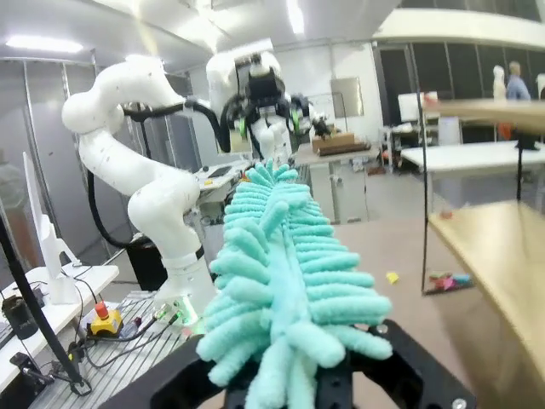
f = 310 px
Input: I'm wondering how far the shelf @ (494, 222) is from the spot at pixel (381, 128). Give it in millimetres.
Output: Around 6287 millimetres.
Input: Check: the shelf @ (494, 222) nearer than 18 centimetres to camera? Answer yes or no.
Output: No.
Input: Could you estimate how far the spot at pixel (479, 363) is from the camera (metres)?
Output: Roughly 0.336 metres from the viewpoint.
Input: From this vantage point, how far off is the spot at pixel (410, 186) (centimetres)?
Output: It's 408.7 centimetres away.
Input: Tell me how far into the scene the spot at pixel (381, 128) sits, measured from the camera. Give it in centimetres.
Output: It's 608.0 centimetres away.
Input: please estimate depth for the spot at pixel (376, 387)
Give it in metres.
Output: 0.360 metres or so.
